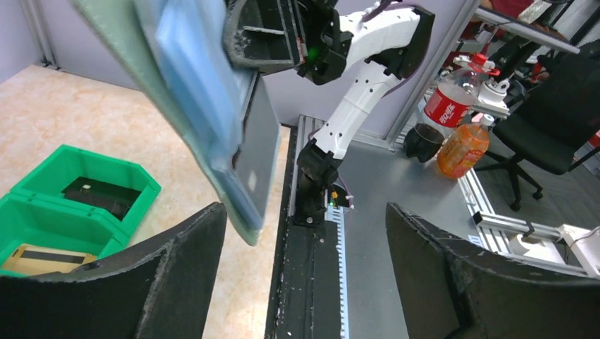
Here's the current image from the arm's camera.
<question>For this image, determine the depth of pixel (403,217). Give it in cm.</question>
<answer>That's 12.1 cm.</answer>
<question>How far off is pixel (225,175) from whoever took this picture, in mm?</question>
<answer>Close to 149 mm.</answer>
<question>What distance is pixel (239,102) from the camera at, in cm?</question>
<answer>Roughly 16.8 cm from the viewpoint.</answer>
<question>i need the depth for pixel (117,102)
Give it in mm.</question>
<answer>Looks like 779 mm.</answer>
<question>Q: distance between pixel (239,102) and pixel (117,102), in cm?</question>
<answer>Roughly 76.9 cm in a straight line.</answer>
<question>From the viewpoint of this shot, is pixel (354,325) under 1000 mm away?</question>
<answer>yep</answer>
